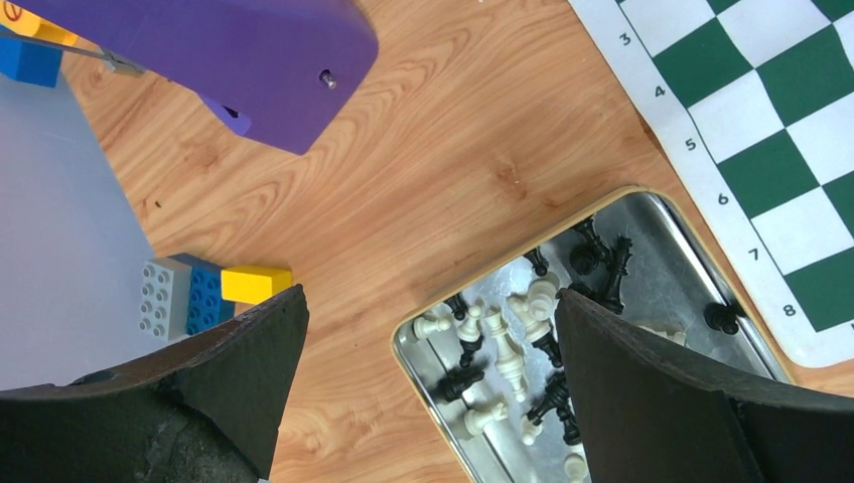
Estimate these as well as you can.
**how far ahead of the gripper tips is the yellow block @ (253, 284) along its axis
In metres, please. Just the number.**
0.109

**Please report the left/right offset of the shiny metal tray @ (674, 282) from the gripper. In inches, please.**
5.7 right

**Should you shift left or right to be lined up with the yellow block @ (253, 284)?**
left

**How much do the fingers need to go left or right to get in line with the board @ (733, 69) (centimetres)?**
16.8 right

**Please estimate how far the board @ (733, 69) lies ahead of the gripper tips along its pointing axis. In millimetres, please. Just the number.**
148

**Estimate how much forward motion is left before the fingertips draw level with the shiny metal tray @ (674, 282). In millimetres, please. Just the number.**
67

